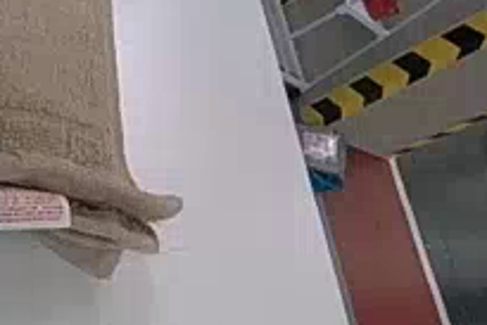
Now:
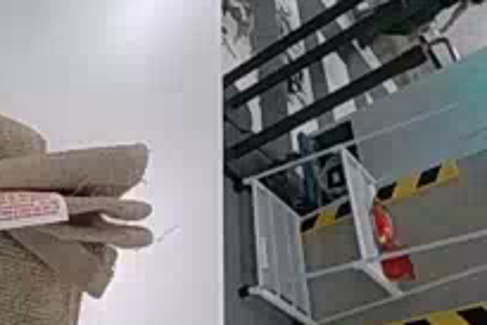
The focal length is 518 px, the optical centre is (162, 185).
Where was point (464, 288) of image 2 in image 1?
[447, 10]
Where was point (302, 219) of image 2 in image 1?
out of view
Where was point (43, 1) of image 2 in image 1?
out of view
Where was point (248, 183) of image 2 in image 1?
out of view
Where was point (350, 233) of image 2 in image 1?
out of view
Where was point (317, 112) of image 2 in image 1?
out of view
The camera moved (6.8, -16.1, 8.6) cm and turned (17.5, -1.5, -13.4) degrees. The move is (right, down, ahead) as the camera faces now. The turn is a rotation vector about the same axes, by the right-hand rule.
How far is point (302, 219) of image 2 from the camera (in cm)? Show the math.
Match in image 1: out of view, so can't triangulate
Depth by eye ≈ 248.7 cm
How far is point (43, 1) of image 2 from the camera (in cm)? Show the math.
Match in image 1: out of view, so can't triangulate
Depth by eye ≈ 40.9 cm
